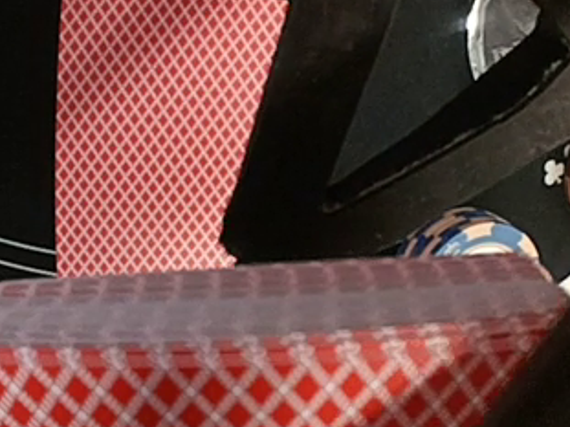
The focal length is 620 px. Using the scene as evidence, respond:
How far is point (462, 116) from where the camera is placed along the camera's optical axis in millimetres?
90

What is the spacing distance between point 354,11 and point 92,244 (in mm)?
124

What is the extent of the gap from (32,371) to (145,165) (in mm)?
128

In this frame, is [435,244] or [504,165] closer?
[504,165]

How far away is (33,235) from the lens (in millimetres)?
170

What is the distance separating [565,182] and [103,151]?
0.147 metres

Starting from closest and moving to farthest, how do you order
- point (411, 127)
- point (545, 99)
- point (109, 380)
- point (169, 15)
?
point (109, 380) → point (545, 99) → point (169, 15) → point (411, 127)

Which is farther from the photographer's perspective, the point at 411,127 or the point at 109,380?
the point at 411,127

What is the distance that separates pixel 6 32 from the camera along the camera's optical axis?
153 mm

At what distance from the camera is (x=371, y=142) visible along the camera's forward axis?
17.9 centimetres

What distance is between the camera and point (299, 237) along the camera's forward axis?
9.0 cm

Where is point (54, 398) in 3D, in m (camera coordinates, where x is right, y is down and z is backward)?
(-0.019, 0.015, -0.046)

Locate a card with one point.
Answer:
(164, 127)

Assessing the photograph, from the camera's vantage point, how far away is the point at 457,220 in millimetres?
170

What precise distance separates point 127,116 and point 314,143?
0.097 m

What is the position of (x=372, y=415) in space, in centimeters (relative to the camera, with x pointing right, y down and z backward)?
(0.7, 1.6, -4.7)

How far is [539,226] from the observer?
0.648 ft

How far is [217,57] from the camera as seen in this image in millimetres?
165
